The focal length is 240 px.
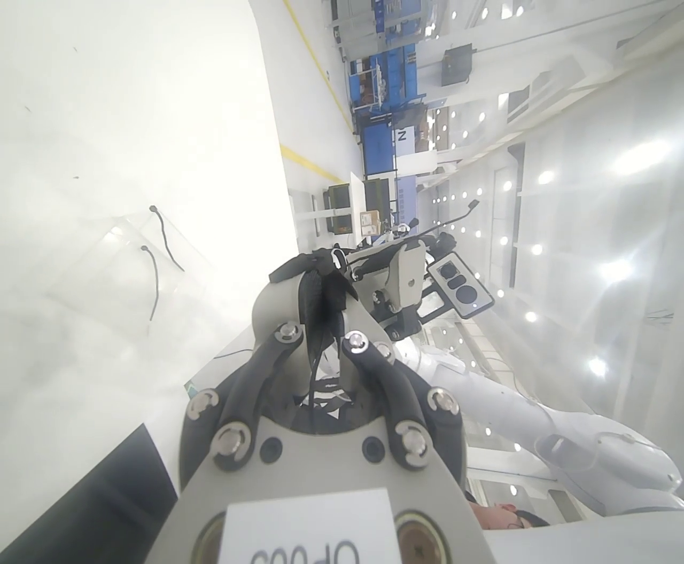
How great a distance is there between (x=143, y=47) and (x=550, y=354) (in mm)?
5780

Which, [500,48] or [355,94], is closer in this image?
[500,48]

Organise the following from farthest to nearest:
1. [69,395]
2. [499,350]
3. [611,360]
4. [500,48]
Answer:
[499,350], [500,48], [611,360], [69,395]

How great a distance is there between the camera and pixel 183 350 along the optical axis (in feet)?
0.953

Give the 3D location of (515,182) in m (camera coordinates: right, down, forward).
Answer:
(3.826, -1.999, 4.891)

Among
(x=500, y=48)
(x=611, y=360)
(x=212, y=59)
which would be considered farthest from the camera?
(x=500, y=48)

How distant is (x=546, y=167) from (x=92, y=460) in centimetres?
605.7

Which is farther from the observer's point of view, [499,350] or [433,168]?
[433,168]

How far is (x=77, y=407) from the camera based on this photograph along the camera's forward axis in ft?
0.631

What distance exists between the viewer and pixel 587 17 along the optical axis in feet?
11.189

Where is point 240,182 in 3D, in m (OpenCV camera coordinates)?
(-0.156, -0.172, 0.418)

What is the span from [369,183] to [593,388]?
4.368 metres

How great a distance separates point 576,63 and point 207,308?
5833 millimetres

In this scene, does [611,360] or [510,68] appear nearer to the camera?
[611,360]

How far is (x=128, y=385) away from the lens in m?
0.230

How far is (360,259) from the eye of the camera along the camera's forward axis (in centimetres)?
18.1

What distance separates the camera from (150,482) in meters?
0.527

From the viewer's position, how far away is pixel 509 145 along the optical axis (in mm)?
5000

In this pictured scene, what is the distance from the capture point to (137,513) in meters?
0.489

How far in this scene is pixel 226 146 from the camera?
386mm

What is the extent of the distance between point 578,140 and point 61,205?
574.5cm

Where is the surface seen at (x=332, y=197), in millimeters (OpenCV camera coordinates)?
(47, -1061, 3041)

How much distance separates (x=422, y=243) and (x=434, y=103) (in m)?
6.545
